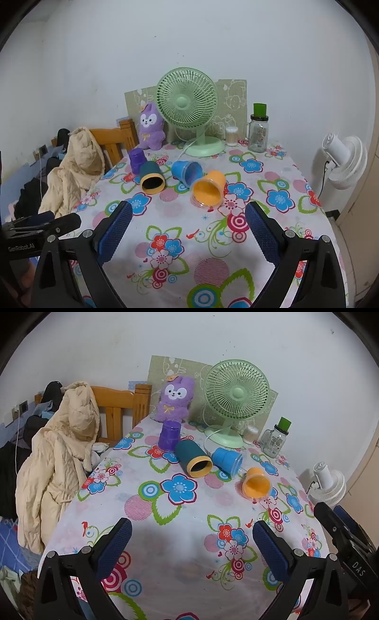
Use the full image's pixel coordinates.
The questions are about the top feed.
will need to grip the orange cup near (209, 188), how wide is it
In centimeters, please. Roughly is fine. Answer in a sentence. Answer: The span of the orange cup near (209, 188) from edge to edge is 8 centimeters.
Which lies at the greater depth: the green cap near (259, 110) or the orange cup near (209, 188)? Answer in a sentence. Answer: Measured from the camera, the farther of the green cap near (259, 110) and the orange cup near (209, 188) is the green cap.
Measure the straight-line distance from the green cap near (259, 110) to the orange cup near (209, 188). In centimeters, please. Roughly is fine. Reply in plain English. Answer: Straight-line distance, the green cap near (259, 110) to the orange cup near (209, 188): 35 centimeters.
